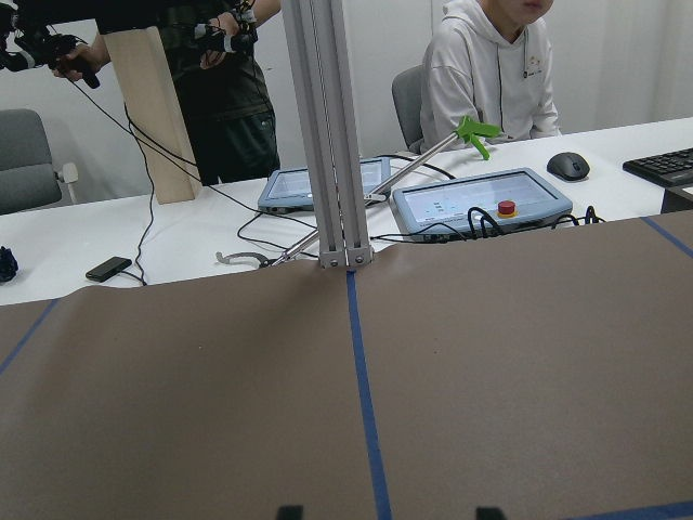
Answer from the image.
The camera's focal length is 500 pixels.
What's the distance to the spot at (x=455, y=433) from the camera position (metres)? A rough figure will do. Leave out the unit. 0.40
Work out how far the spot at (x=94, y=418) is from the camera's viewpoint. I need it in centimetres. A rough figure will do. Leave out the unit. 47
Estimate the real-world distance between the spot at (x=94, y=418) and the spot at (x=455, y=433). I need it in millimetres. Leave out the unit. 331
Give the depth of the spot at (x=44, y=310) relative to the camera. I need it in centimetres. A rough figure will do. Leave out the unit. 65
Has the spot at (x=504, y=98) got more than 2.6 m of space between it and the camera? No
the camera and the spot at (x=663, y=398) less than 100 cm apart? Yes
